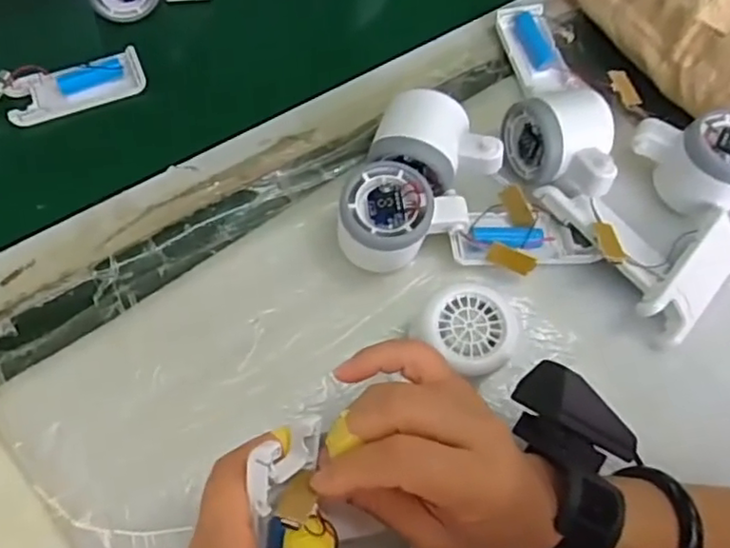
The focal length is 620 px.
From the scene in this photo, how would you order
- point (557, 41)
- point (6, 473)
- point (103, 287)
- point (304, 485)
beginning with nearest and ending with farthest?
point (304, 485) → point (6, 473) → point (103, 287) → point (557, 41)

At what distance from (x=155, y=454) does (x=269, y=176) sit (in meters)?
0.209

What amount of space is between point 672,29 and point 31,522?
0.545 meters

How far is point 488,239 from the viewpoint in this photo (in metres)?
0.421

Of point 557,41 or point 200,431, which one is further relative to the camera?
point 557,41

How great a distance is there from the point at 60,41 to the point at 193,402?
1.490 feet

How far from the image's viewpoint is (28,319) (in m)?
0.386

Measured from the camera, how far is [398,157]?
0.414m

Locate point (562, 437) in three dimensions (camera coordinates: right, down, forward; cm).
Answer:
(9.5, 8.1, 31.5)

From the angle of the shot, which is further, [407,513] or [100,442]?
[100,442]

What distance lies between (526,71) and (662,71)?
100 millimetres

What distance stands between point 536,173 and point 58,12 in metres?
0.497

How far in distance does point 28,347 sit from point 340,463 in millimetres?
242

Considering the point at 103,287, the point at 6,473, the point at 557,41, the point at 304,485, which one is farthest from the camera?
the point at 557,41

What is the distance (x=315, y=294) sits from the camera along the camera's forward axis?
41.5 centimetres

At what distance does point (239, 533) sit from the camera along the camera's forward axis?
242mm

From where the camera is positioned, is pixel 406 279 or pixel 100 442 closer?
pixel 100 442

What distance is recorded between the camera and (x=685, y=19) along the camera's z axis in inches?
18.99

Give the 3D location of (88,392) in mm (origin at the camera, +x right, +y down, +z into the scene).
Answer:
(-173, 74, 367)

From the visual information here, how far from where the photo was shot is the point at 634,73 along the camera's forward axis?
52.6cm

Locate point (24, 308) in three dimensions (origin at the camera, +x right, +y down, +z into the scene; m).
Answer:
(-0.227, 0.023, 0.388)

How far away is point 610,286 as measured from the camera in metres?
0.433

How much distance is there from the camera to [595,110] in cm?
44.8
